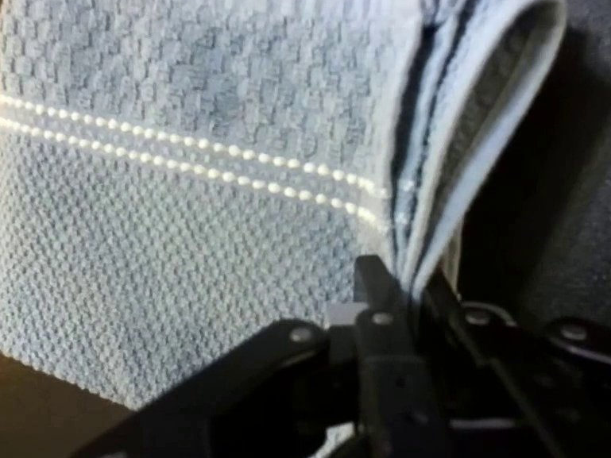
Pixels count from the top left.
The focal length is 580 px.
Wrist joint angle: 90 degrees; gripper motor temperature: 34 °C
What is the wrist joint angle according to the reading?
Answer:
90 degrees
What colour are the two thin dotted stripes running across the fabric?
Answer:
White
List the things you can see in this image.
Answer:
Folded towel, black gripper, dark surface
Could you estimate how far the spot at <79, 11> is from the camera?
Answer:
8.7 inches.
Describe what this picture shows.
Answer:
A black robotic gripper is at the edge of a folded, textured blue-grey towel with two white dotted stripes, lying on a dark surface.
